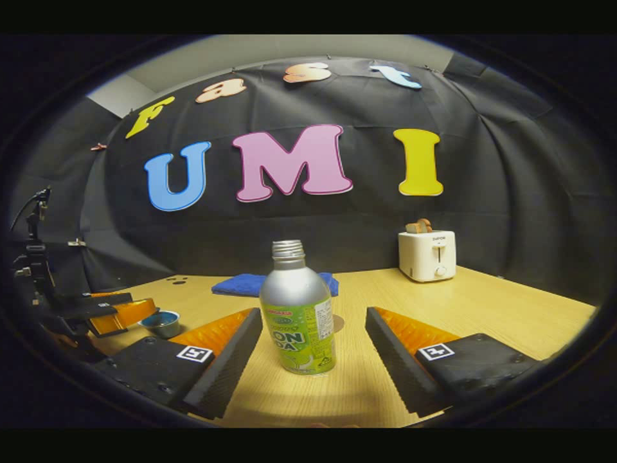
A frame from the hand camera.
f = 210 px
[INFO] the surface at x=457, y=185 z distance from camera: 610 millimetres
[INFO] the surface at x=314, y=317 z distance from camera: 167 millimetres
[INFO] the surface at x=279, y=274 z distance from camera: 175 millimetres
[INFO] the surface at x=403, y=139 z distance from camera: 608 millimetres
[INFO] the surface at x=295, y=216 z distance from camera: 664 millimetres
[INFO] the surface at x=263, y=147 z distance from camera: 634 millimetres
